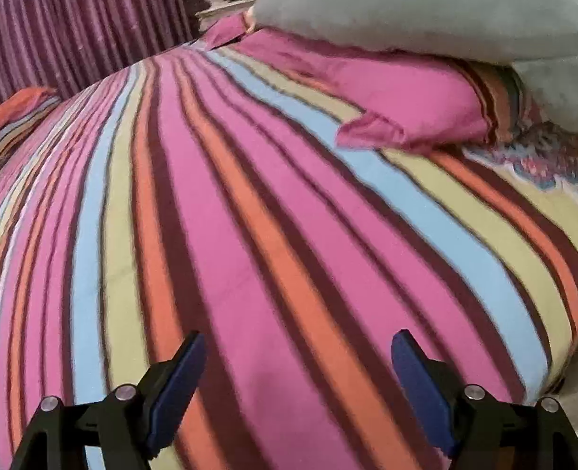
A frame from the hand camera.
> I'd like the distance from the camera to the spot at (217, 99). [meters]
around 0.404m
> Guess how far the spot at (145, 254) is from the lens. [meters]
around 0.204m
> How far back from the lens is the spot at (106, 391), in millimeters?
around 134mm
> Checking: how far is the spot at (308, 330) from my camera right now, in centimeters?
around 14.8cm
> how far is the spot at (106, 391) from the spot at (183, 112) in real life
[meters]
around 0.383m
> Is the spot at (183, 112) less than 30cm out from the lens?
no
